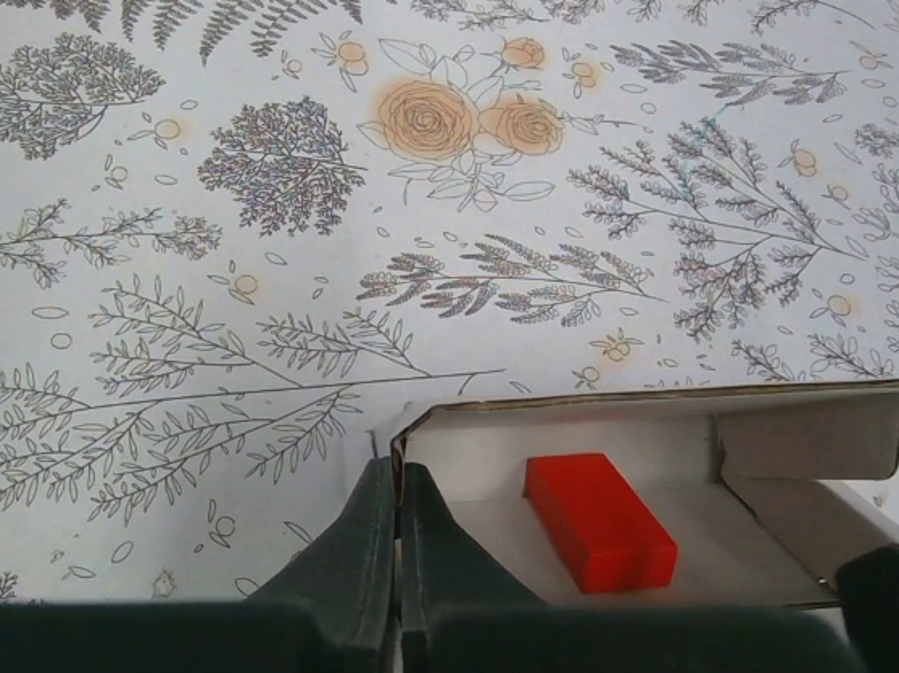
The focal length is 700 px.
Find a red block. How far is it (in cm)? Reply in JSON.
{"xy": [613, 543], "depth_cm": 17.8}
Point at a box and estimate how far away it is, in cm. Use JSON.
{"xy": [735, 458], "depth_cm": 21.6}
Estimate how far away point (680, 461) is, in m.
0.225
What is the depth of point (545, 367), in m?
0.242
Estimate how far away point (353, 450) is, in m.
0.223
